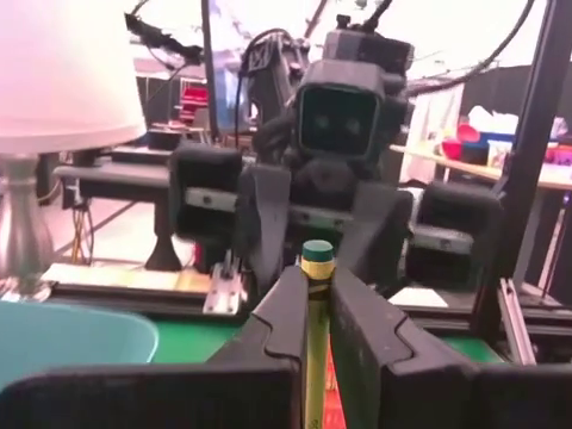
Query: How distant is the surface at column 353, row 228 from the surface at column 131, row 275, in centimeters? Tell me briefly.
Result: Just about 58.7 cm.
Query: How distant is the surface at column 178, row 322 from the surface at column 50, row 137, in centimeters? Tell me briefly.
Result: Just about 33.6 cm.
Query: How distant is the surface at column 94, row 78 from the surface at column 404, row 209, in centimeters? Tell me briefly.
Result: Just about 29.7 cm.
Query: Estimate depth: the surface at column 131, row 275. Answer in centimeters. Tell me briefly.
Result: Estimated at 67.8 cm.
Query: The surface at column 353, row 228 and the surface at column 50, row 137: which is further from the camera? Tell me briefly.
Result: Probably the surface at column 50, row 137.
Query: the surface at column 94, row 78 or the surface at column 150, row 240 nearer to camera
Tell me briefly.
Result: The nearer one is the surface at column 94, row 78.
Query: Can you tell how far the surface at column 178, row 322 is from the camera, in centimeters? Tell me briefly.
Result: Estimated at 56.3 cm.
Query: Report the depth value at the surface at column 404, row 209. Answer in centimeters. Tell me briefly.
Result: I'd estimate 19.7 cm.
